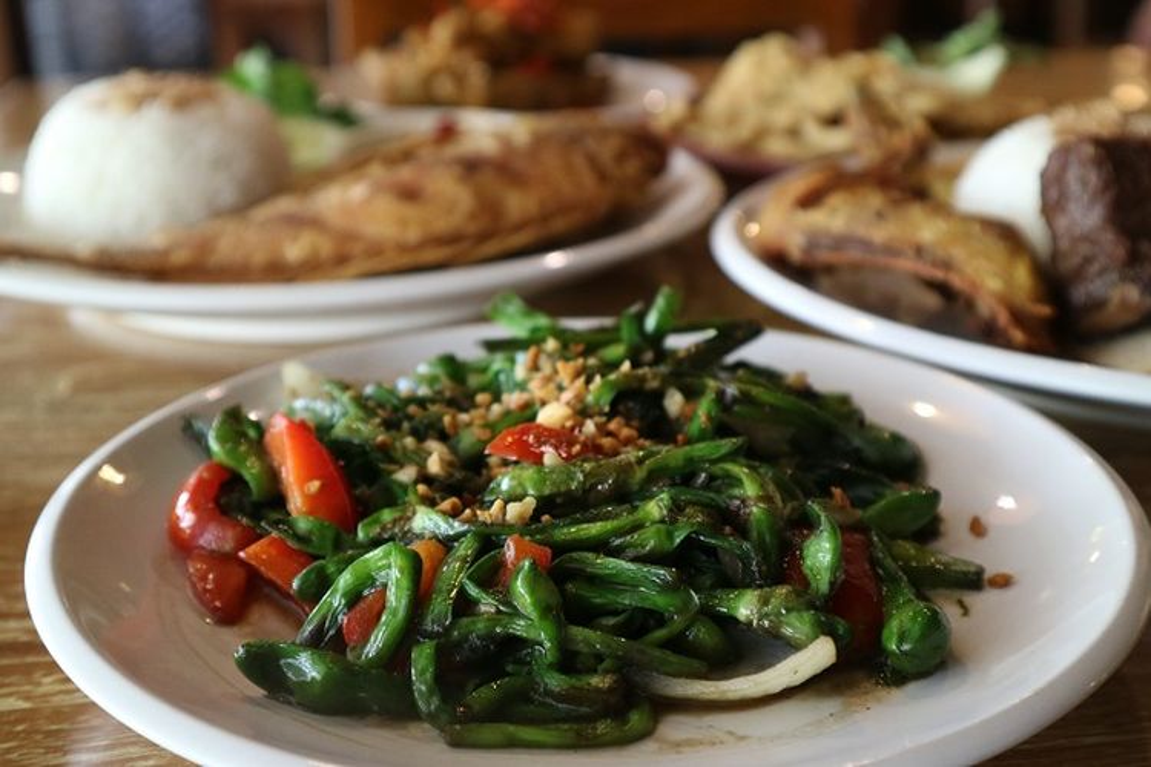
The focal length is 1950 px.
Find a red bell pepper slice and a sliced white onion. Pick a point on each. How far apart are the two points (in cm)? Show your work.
Red bell pepper slice: pixel (850, 592), depth ≈ 40.2 cm
Sliced white onion: pixel (746, 683), depth ≈ 38.3 cm
Gap in the image plane ≈ 2.8 cm
Depth gap = 40.2 − 38.3 = 1.9 cm
Distance = √(gap in the image plane² + depth gap²) = √(2.8² + 1.9²) = 3.4 cm
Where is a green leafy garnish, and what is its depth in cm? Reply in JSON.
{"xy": [283, 86], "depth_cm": 82.6}
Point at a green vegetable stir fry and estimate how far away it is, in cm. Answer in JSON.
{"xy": [568, 534], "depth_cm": 41.2}
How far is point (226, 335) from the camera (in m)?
0.609
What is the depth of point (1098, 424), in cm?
52.7
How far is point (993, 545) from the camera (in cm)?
43.3
